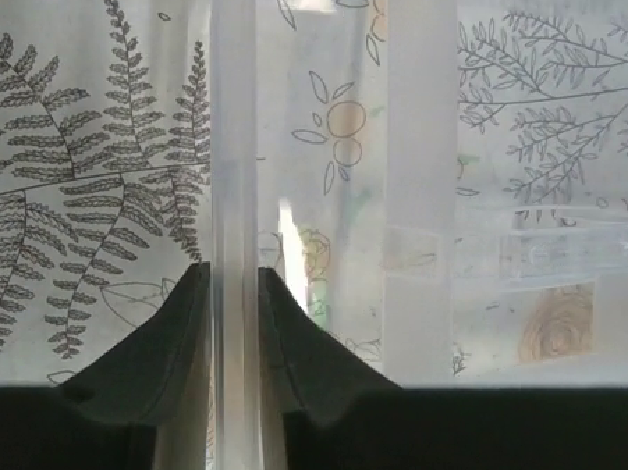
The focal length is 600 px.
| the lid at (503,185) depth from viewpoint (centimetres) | 21.2 |
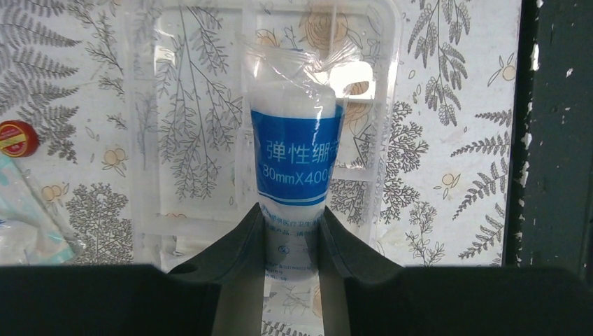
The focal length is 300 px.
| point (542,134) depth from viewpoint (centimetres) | 18.6 |
